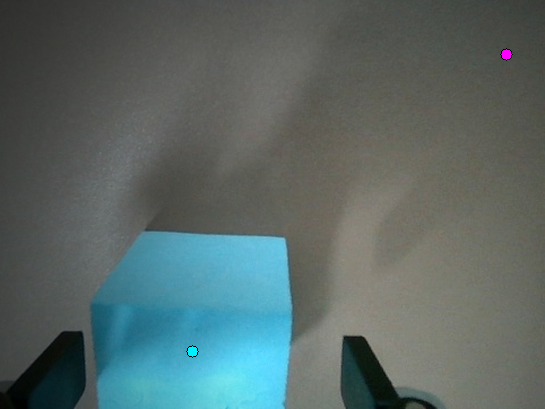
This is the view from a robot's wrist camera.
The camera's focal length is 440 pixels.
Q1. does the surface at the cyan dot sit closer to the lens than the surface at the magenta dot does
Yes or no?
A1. Yes.

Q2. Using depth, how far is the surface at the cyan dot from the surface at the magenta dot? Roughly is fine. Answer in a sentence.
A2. The surface at the magenta dot lies at a distance from the surface at the cyan dot of about 0.15 meters.

